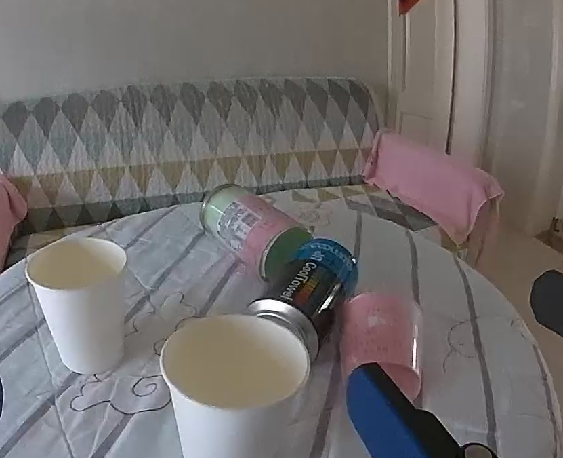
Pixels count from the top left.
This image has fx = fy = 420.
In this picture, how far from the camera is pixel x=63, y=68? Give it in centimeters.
Estimated at 128.5 centimeters.
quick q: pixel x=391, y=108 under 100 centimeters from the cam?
no
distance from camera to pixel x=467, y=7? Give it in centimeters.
Estimated at 228.1 centimeters.
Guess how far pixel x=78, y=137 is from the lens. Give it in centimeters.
I'd say 123.8 centimeters.
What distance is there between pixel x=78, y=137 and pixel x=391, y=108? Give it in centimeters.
The distance is about 152.1 centimeters.
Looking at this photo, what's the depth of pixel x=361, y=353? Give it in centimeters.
Looks like 26.5 centimeters.
